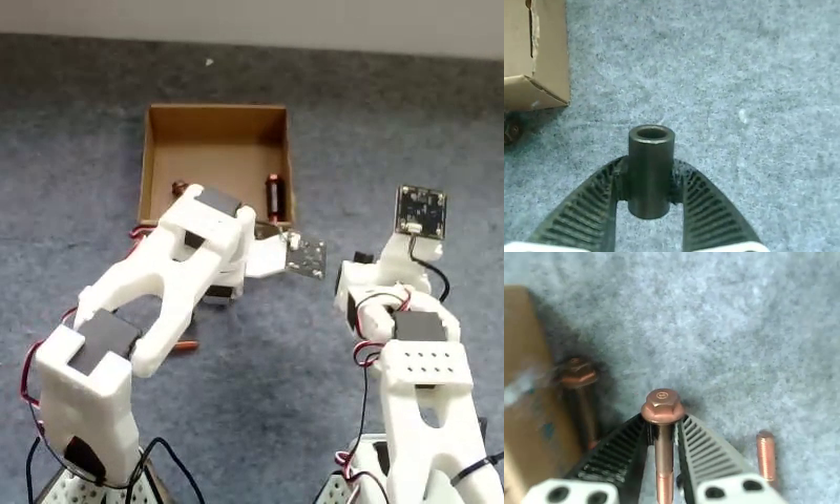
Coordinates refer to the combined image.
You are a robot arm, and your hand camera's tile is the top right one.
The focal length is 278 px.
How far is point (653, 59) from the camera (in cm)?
19.8
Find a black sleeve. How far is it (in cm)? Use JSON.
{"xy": [651, 161], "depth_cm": 10.4}
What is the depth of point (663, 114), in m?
0.188
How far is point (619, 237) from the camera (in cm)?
17.3
